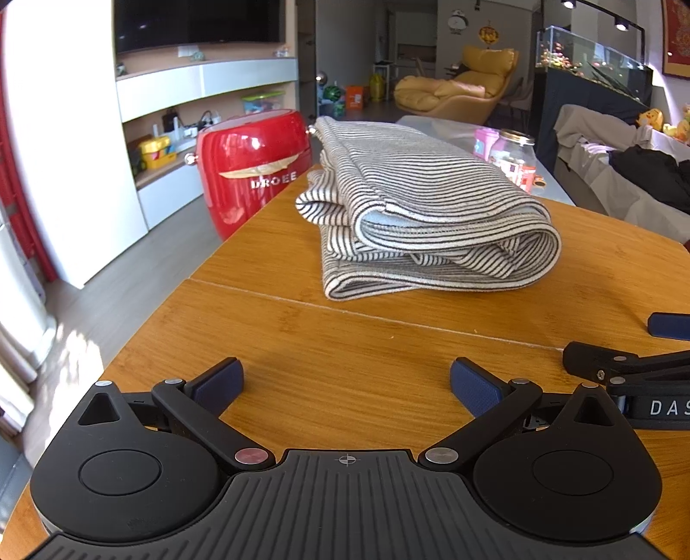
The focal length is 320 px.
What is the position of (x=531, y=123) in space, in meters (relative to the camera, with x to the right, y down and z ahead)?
(1.500, -1.303, 2.062)

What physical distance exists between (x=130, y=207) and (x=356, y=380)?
1.506 meters

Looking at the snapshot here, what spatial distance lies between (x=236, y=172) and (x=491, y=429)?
62.3 cm

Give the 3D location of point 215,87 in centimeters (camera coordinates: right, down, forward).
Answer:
(-76.9, -115.4, 152.6)

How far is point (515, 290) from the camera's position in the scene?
0.688ft

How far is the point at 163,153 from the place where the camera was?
1.407 m

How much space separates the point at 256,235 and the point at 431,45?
6.400 meters

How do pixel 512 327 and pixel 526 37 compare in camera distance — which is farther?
pixel 526 37

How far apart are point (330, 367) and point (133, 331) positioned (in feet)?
3.328

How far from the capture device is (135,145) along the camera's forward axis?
1.339 meters

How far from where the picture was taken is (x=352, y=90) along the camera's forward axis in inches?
160.53

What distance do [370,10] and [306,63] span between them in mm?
2894

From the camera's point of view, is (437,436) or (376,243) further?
(376,243)

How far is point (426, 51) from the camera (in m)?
4.749

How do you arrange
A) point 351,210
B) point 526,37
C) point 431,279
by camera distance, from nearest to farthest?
point 351,210 → point 431,279 → point 526,37

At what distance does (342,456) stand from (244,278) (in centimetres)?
18.0

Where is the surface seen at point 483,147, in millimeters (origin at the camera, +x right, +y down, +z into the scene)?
(420, -421, 865)

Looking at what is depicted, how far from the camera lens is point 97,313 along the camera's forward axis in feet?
3.097

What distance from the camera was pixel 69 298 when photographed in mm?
1000

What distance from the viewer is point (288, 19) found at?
1.936m

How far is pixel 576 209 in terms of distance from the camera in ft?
1.108

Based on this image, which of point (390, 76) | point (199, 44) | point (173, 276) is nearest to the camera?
point (173, 276)
